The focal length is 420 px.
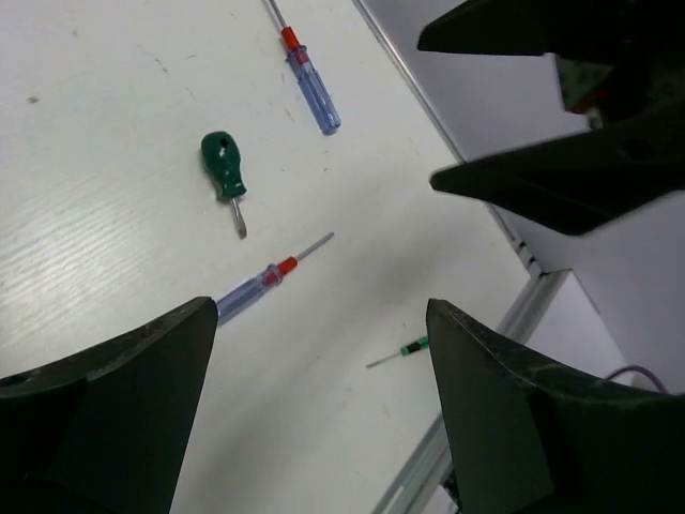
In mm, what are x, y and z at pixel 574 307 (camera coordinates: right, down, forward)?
(374, 73, 650)

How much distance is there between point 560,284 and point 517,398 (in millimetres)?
652

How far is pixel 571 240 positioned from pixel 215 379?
54.4 centimetres

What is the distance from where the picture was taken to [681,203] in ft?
1.653

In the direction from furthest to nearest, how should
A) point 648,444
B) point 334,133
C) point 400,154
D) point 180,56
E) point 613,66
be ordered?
point 400,154, point 334,133, point 180,56, point 613,66, point 648,444

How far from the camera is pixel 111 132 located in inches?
14.13

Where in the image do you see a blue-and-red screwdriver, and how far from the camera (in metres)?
(261,287), 0.392 metres

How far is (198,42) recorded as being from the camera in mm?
416

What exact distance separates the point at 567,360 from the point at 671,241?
20.5 cm

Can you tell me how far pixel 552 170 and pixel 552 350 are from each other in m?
0.515

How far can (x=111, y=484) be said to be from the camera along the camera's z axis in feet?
0.274

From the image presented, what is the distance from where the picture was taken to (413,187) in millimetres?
527

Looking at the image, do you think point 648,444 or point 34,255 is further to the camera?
point 34,255

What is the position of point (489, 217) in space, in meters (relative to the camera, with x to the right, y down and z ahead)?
(0.219, -0.061, 0.592)

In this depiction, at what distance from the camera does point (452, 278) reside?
53.3 centimetres

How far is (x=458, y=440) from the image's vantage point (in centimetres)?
11.1

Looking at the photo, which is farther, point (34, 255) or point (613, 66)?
point (34, 255)

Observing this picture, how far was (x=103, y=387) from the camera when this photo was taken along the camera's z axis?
8.0cm
